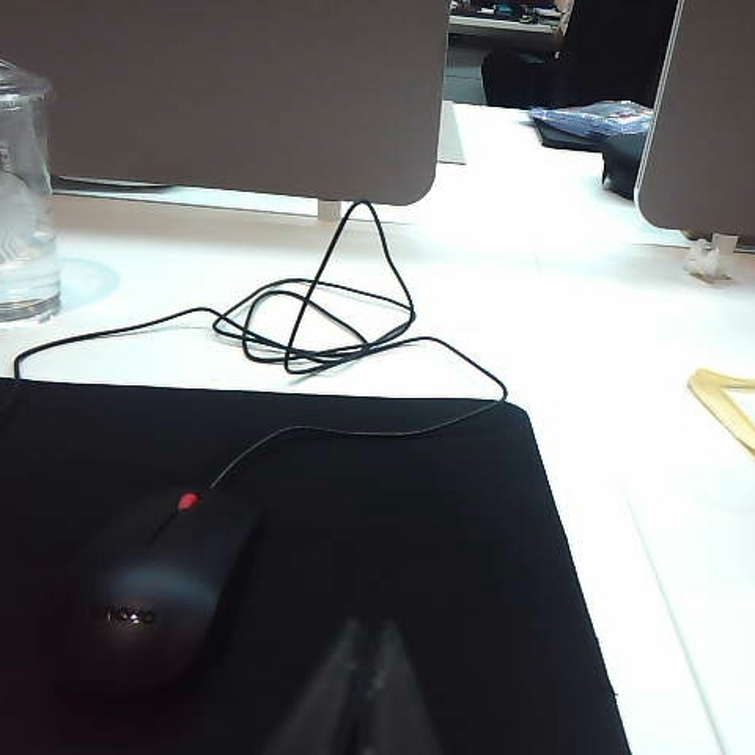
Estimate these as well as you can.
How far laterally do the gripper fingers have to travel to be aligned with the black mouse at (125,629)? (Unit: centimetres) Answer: 10 left
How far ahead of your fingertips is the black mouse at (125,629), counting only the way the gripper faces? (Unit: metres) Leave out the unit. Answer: 0.10
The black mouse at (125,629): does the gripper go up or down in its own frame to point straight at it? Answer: down
